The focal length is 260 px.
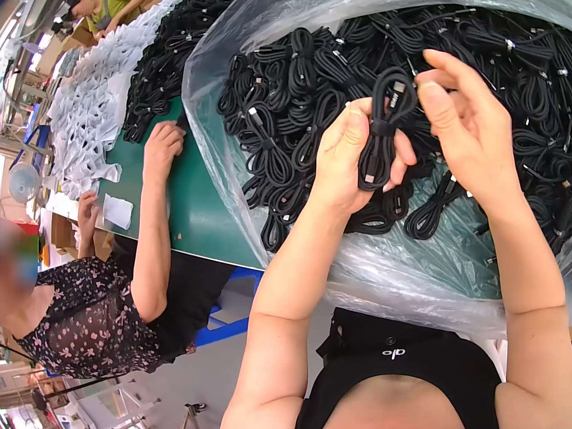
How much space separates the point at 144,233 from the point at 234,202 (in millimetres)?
216

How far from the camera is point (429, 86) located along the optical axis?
13.2 cm

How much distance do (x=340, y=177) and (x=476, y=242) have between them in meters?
0.22

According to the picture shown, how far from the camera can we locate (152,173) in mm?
448

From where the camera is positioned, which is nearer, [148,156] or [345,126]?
[345,126]

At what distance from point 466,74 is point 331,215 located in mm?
179

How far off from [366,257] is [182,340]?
0.57 m

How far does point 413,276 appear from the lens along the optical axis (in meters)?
0.30

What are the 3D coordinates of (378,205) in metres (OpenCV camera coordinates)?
(0.120, -0.013, 0.322)

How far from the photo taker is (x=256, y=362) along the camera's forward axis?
274 mm

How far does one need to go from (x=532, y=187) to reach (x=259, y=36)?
18.33 inches

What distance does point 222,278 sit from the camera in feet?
2.11

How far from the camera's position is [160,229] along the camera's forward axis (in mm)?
456

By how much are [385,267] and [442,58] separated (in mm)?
255

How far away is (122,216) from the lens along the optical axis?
0.56m

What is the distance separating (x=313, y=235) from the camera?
0.900 ft

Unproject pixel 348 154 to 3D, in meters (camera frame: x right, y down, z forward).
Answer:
(0.052, -0.051, 0.210)

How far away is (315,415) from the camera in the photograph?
0.643ft

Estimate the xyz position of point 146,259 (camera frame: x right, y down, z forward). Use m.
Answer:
(-0.264, 0.079, 0.427)
